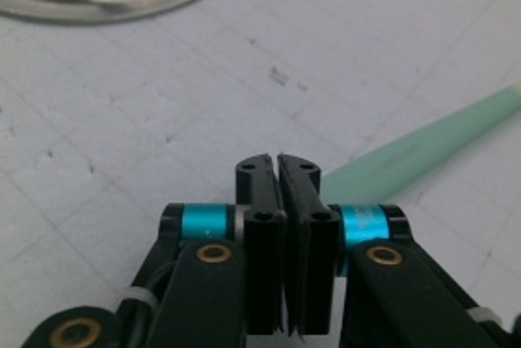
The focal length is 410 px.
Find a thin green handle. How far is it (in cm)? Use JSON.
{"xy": [374, 175], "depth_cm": 12.3}
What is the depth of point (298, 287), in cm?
7.3
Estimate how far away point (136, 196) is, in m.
0.12
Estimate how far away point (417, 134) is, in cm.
13.9
